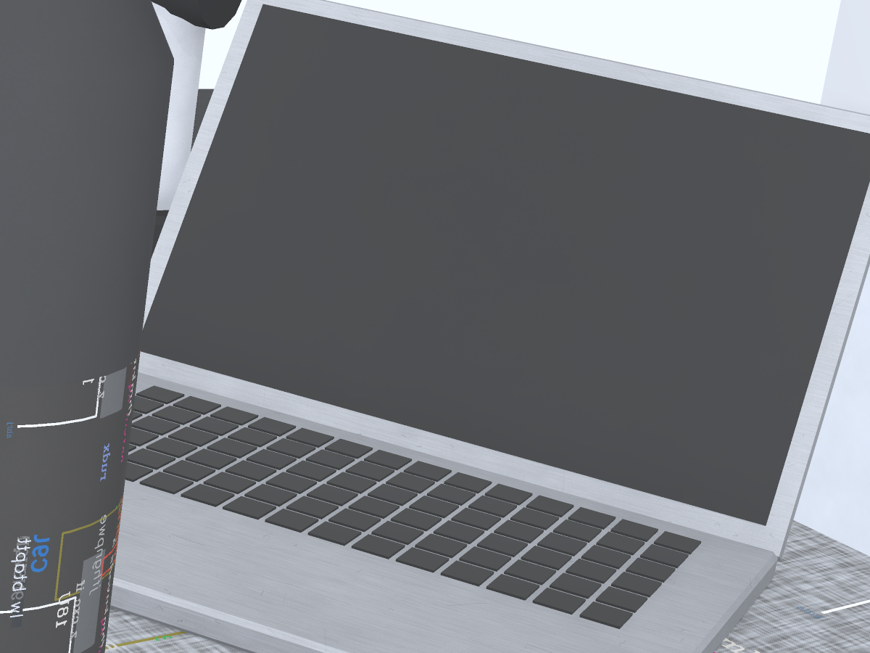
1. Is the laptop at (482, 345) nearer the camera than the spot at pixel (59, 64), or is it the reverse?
The spot at pixel (59, 64).
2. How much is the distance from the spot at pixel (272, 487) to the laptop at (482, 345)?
I get 132 mm.
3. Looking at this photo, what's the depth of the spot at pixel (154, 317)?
Somewhere near 1028 mm.
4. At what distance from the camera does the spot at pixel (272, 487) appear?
I'd estimate 901 mm.
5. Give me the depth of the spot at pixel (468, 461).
Somewhere near 967 mm.
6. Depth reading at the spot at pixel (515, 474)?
About 960 mm.
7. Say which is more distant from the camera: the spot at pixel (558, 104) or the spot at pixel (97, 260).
The spot at pixel (558, 104) is further away.
